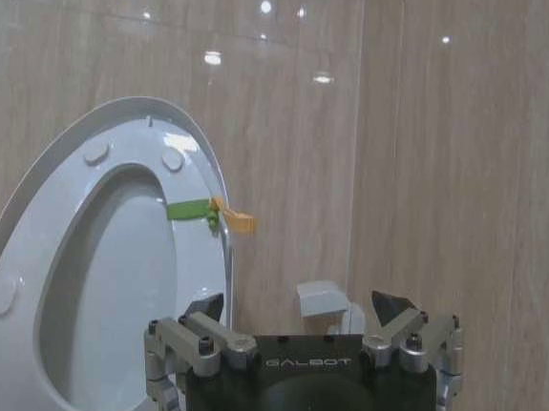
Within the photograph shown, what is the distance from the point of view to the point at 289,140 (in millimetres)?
827

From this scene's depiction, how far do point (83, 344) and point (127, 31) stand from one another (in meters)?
0.604

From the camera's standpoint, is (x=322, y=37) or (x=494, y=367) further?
(x=322, y=37)

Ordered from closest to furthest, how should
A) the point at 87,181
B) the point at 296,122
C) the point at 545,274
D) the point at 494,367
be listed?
the point at 545,274 < the point at 494,367 < the point at 87,181 < the point at 296,122

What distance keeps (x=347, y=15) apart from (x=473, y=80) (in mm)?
535

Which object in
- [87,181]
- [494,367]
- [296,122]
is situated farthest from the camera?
[296,122]

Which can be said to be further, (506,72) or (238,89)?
(238,89)

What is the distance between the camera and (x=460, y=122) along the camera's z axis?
42.5 centimetres

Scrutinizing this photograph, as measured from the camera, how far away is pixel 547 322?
10.62 inches

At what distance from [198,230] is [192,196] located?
44 millimetres

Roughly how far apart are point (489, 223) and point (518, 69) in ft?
0.434

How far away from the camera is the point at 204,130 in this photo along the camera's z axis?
0.826m

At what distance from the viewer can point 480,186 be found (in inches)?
14.72

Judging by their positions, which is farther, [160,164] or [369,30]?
[369,30]

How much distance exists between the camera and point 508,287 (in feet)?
1.041

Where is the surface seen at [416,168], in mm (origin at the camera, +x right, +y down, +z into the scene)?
(254, -50, 543)

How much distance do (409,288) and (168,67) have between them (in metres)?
0.707

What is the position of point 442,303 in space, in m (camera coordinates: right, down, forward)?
(0.241, 0.106, 0.432)

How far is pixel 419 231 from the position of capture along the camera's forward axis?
514 millimetres

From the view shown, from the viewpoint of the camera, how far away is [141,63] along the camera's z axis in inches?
32.57

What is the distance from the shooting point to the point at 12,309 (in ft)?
1.543

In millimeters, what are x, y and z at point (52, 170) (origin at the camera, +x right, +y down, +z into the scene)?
(-390, -46, 558)

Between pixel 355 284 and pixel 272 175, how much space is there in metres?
0.300
